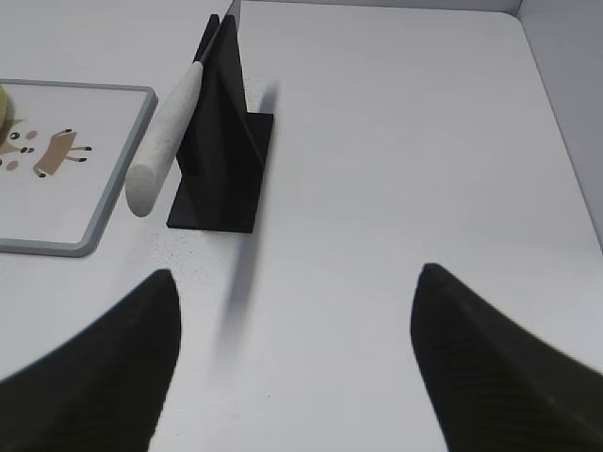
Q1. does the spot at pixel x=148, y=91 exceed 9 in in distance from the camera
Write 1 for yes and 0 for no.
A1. 1

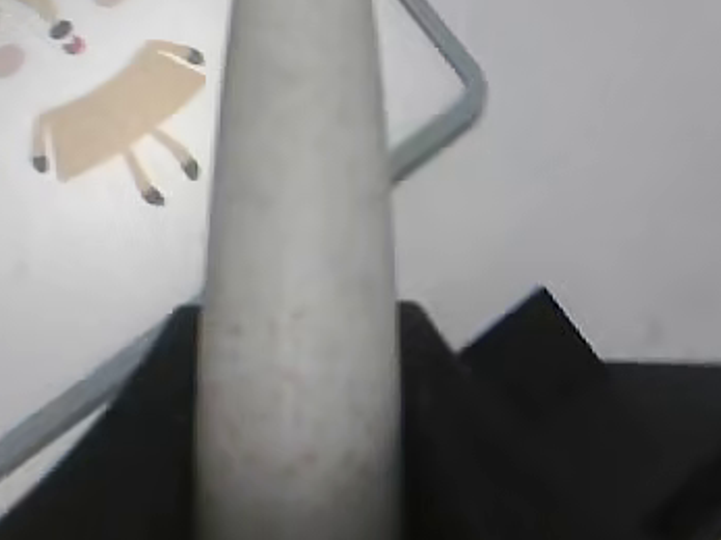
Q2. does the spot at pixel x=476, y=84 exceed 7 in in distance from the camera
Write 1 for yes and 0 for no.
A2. 1

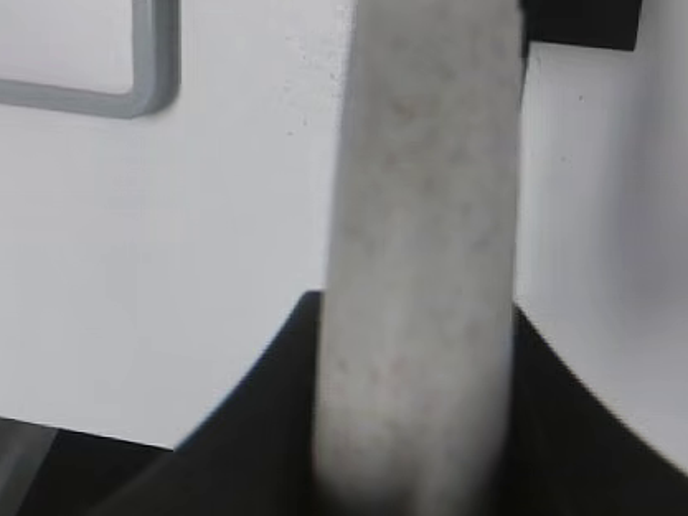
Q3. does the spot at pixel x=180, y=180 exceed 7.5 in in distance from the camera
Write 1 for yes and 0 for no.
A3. 1

